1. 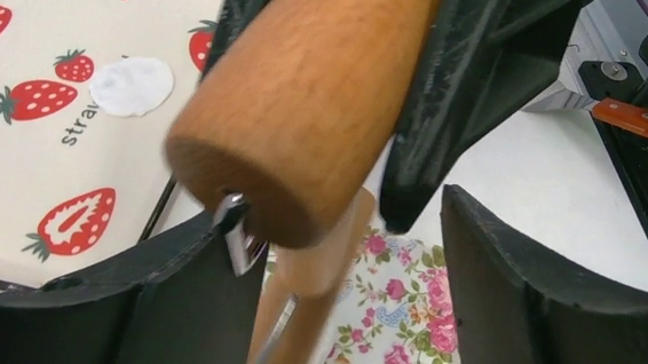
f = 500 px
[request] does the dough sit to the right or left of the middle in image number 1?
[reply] Left.
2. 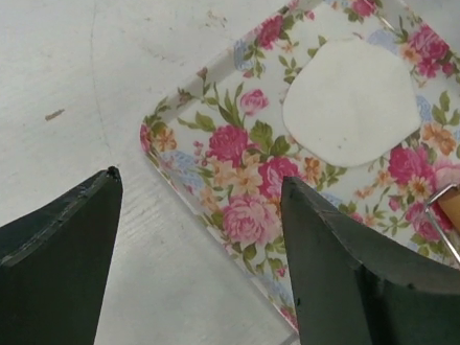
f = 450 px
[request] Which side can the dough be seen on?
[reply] Right.
